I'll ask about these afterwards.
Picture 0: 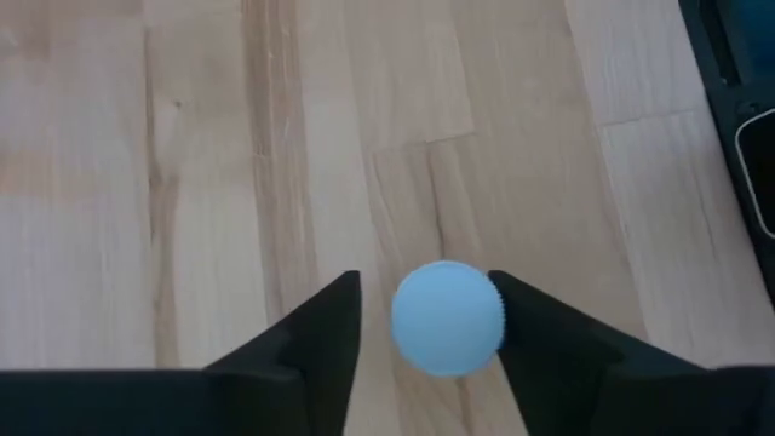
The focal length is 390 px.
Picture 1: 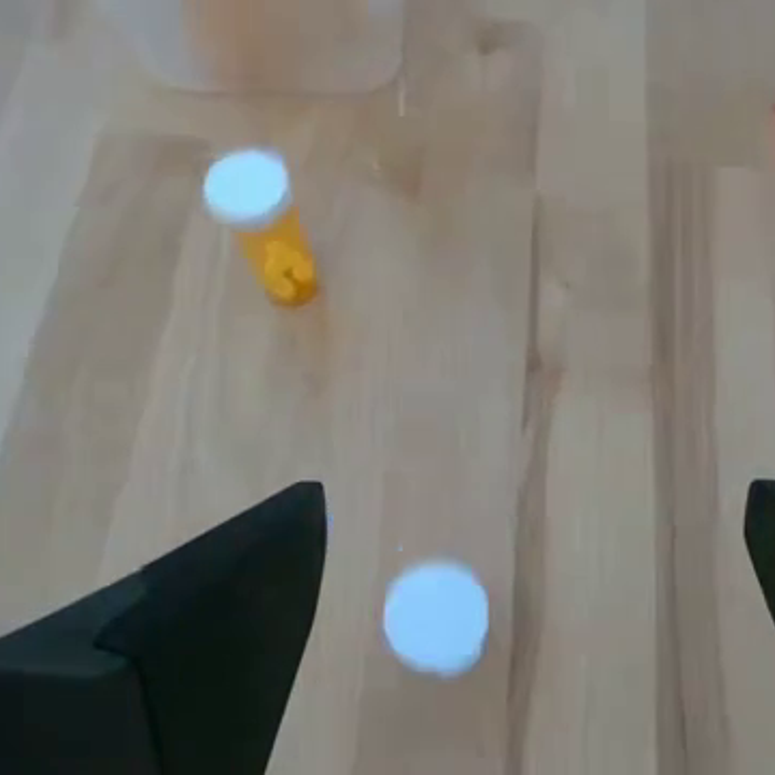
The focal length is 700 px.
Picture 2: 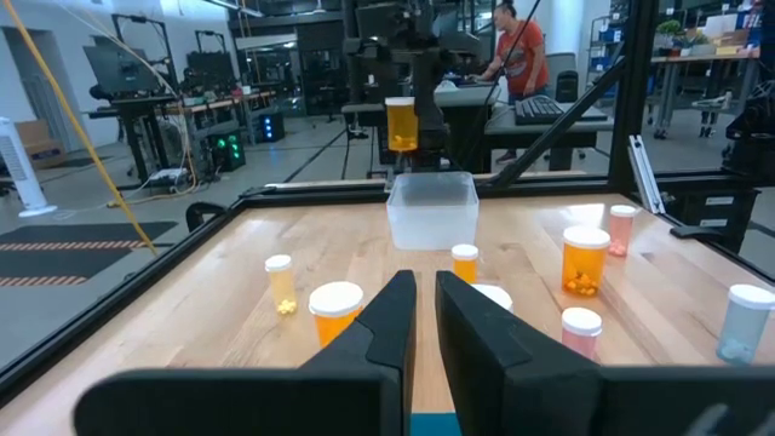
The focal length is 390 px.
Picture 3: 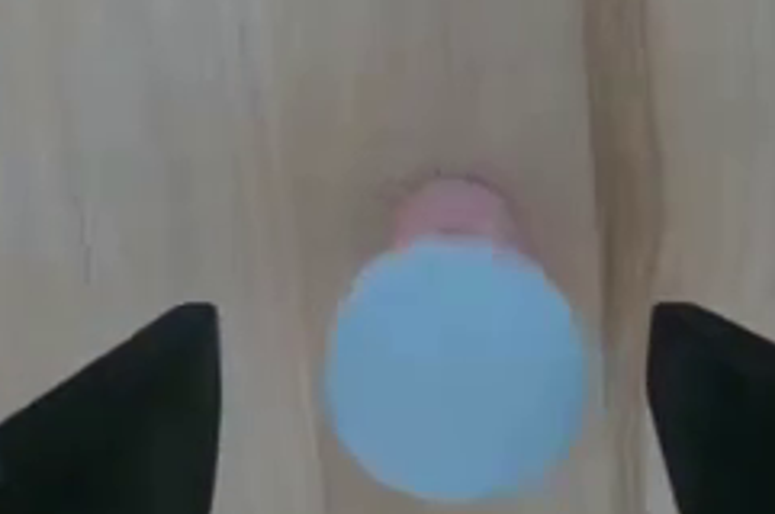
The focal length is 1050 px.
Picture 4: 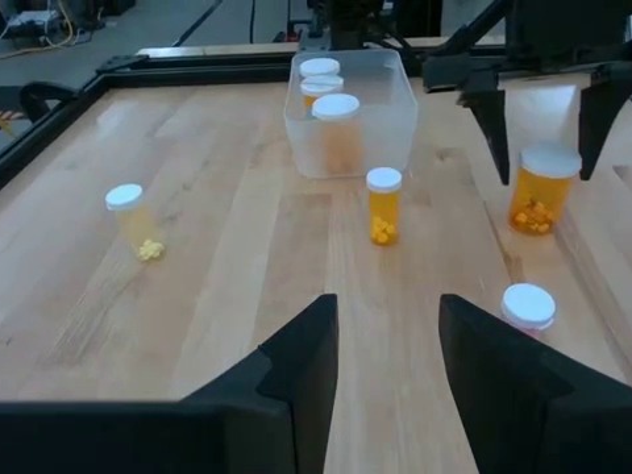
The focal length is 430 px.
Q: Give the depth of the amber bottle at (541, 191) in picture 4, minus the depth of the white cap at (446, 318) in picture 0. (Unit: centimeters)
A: 24.5 centimeters
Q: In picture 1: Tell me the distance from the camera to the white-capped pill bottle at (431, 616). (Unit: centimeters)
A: 16.9 centimeters
